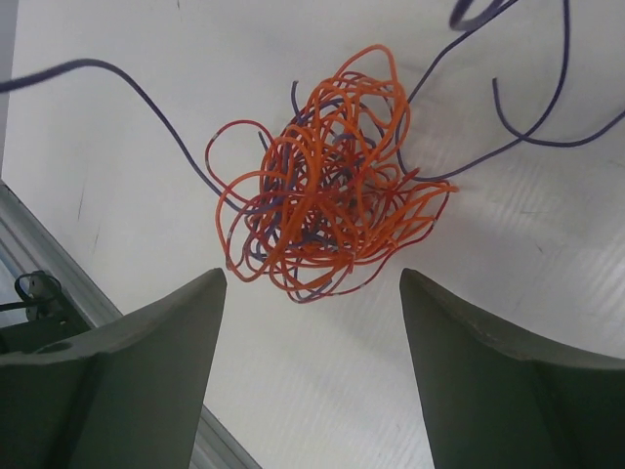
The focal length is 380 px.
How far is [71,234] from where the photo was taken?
0.405 metres

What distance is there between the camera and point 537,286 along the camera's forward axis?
0.556 feet

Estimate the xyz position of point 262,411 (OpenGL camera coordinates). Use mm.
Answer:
(-40, -125, -264)

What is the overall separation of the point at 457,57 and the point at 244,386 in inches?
9.66

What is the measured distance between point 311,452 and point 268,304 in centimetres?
10.0

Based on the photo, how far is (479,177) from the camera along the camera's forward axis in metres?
0.179

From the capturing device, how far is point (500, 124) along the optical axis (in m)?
0.173

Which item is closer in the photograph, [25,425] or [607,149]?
[25,425]

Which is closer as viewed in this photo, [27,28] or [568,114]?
[568,114]

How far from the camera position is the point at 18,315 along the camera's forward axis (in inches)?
17.29

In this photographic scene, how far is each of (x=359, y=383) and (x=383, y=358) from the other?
0.024 m

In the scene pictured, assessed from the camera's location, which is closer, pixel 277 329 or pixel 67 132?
pixel 277 329

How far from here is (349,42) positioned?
210 mm

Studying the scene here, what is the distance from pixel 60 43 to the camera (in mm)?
386

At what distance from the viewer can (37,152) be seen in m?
0.438

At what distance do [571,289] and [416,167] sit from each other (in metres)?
0.089

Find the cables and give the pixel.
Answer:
(326, 211)

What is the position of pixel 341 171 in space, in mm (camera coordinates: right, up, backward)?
(10, 28, -173)
